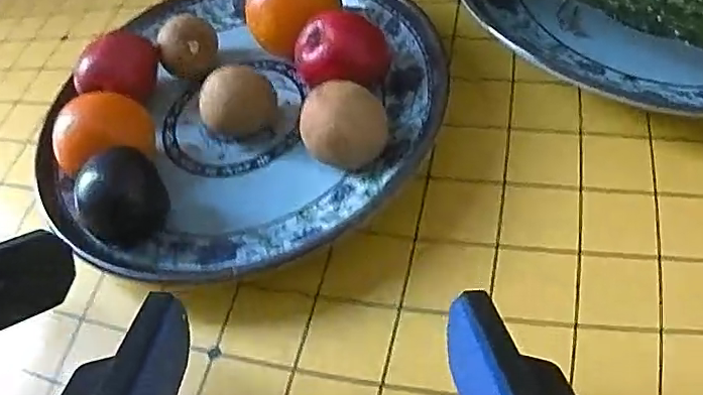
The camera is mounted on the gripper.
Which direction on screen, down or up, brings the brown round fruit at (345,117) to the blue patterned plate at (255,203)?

down

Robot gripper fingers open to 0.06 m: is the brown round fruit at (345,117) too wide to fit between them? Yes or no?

No

